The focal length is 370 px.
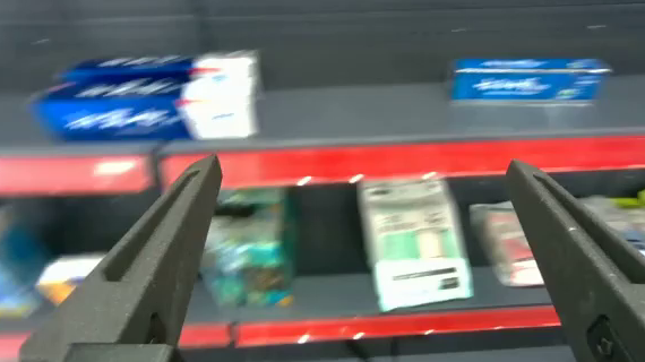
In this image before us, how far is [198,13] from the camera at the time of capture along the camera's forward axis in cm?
60.8

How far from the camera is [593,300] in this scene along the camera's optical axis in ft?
0.27

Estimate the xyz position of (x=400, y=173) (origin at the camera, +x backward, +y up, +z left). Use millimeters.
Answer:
(-417, 8, -88)

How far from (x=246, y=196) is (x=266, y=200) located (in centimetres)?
4.1

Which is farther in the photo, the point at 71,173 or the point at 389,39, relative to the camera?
the point at 389,39

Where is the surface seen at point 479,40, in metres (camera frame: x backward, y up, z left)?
(-0.619, 0.239, -0.266)

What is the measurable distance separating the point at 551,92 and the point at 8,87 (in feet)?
2.50

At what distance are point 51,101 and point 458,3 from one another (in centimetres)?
59.3

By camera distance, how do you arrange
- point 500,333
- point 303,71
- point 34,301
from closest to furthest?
1. point 303,71
2. point 34,301
3. point 500,333

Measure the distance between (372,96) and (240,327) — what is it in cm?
48.5

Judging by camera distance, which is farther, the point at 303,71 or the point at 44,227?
the point at 44,227

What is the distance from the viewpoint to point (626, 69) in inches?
20.10

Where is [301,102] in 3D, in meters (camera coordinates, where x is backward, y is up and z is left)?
(-0.489, 0.103, 0.027)

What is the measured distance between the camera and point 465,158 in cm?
41.1

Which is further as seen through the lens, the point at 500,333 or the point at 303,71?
the point at 500,333

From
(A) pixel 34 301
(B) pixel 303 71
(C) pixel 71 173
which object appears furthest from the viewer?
(A) pixel 34 301

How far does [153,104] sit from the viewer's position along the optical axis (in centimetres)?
40.3

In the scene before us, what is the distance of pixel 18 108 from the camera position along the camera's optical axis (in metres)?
0.52

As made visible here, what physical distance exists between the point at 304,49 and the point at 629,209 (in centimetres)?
81.2

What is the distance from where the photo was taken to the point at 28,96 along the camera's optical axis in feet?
1.78

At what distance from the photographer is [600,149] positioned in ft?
1.33

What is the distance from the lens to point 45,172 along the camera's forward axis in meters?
0.43

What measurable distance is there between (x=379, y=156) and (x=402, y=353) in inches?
30.91
